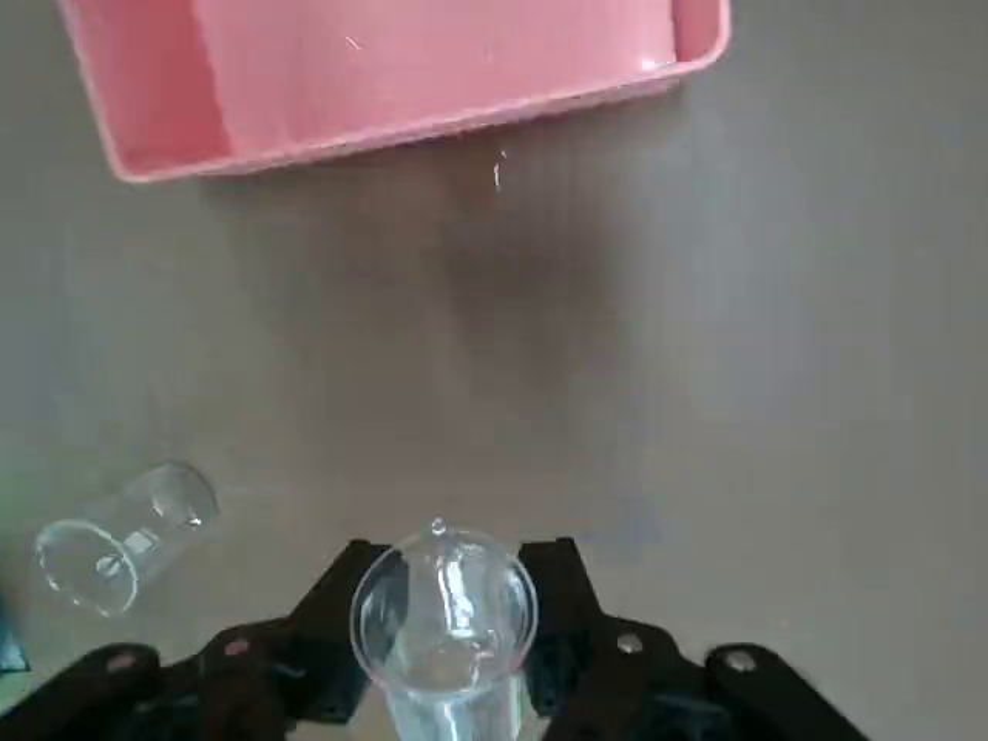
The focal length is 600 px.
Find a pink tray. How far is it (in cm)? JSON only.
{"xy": [388, 79], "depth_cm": 37.9}
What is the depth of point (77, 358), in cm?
48.7
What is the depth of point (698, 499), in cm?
41.9
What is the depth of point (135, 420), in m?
0.493
